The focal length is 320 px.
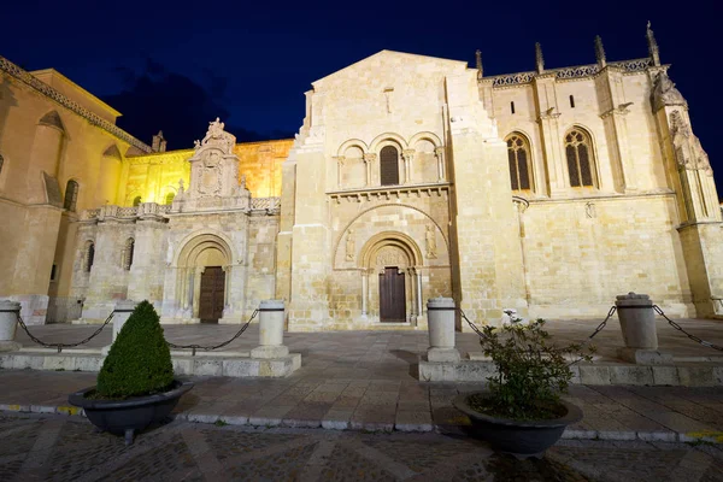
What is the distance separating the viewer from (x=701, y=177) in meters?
15.8

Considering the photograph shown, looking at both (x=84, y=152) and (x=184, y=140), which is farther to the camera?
(x=184, y=140)

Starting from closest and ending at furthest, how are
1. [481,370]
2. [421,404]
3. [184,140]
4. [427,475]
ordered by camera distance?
[427,475] < [421,404] < [481,370] < [184,140]

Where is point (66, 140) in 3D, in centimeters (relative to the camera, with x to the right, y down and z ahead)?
(-1918, -655, 2102)

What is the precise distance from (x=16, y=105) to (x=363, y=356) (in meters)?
24.8

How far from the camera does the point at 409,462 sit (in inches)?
122

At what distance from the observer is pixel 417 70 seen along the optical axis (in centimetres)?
1616

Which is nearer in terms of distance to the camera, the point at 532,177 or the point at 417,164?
the point at 417,164

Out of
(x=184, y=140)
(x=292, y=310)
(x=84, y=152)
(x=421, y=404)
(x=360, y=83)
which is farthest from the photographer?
(x=184, y=140)

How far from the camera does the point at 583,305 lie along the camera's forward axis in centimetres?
1631

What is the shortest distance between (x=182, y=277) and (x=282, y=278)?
23.0ft

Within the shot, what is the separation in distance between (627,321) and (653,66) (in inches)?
797

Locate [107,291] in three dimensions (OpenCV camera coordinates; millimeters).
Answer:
(-14870, 2932, 18922)

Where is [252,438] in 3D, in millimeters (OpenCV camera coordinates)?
(-1254, 2266, 3713)

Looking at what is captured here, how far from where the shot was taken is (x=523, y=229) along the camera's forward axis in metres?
17.5

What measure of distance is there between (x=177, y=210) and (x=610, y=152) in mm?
24795

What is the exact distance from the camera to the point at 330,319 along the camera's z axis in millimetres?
14578

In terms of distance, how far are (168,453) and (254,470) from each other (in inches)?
43.6

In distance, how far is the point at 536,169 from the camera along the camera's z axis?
18688 mm

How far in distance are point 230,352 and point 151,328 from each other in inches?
135

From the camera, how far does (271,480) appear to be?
2.80 m

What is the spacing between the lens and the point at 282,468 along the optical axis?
3.02m

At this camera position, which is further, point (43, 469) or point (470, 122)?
point (470, 122)
